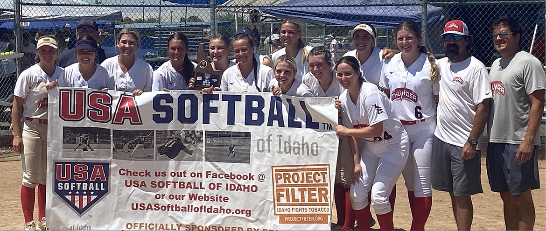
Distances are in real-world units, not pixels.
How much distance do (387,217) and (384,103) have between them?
2.96ft

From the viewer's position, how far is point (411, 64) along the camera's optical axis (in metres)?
4.86

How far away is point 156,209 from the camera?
16.3 ft

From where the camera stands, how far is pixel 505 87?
4.54m

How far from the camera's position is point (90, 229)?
16.3ft

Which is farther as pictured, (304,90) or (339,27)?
(339,27)

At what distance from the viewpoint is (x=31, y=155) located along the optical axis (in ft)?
17.0

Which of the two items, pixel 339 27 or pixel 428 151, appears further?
pixel 339 27

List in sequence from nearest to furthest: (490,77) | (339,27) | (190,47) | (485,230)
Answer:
(490,77) < (485,230) < (190,47) < (339,27)

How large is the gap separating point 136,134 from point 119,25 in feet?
46.1

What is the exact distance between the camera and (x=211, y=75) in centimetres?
520

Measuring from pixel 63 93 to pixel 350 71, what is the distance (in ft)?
7.63

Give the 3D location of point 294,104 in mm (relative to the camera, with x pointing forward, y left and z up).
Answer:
(4844, -169, 89)

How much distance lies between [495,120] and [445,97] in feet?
1.38

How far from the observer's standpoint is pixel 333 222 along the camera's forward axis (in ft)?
18.8

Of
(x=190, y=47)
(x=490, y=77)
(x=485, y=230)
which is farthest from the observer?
(x=190, y=47)

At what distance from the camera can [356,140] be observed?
15.9ft

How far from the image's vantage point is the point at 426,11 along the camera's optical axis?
27.2 feet

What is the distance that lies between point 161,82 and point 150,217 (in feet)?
3.73

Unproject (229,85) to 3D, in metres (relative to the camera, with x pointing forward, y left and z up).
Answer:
(5.10, 0.37, 0.25)

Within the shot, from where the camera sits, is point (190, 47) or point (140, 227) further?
point (190, 47)

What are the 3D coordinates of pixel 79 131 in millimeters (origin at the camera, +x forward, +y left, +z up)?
(4996, 1587, -130)

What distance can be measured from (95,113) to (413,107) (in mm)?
2561
